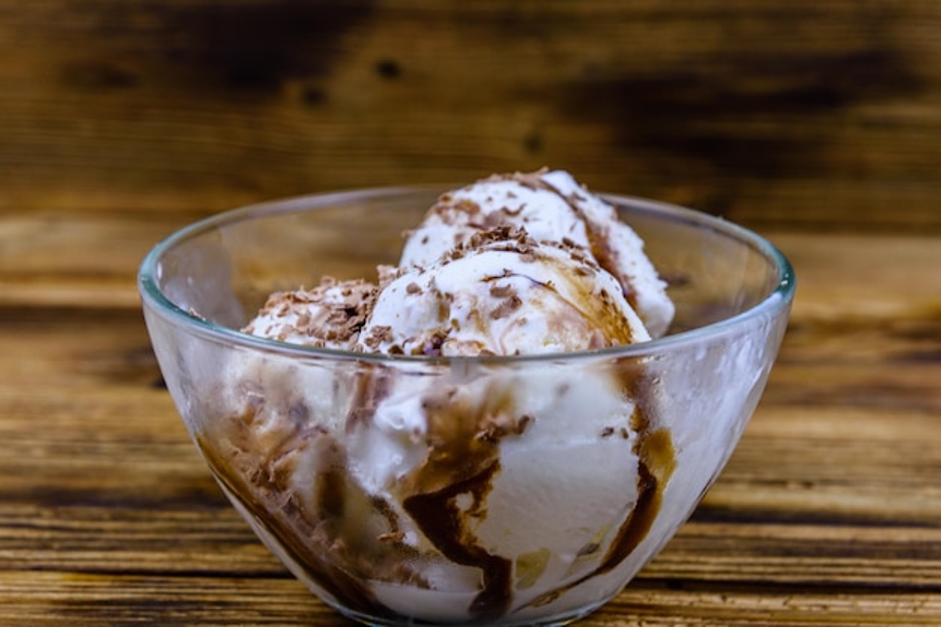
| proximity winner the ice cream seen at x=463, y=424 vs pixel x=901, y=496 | ice cream seen at x=463, y=424 |
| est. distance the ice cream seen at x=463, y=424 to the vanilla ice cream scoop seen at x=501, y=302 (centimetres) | 3 |
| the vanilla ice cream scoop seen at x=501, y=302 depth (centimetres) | 33 |
